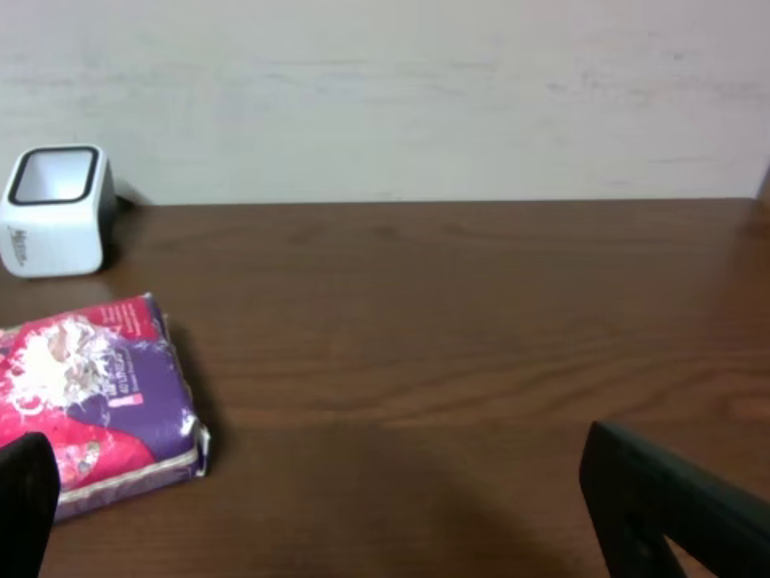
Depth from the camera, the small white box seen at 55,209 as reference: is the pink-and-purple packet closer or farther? Closer
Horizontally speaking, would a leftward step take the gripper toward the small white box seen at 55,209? Yes
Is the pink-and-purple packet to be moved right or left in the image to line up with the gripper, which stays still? Right
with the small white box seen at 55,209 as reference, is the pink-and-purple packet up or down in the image Down
